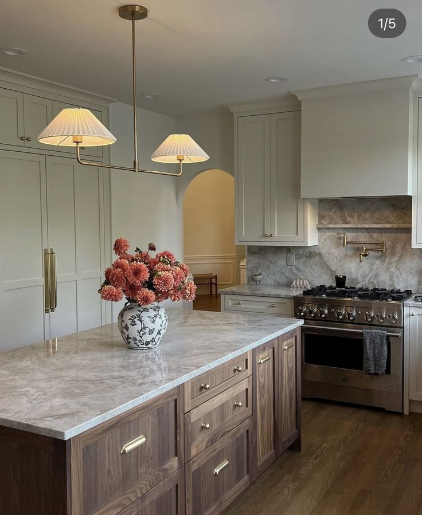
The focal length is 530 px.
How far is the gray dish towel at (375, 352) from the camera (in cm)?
427.7
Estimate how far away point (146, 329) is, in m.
2.65
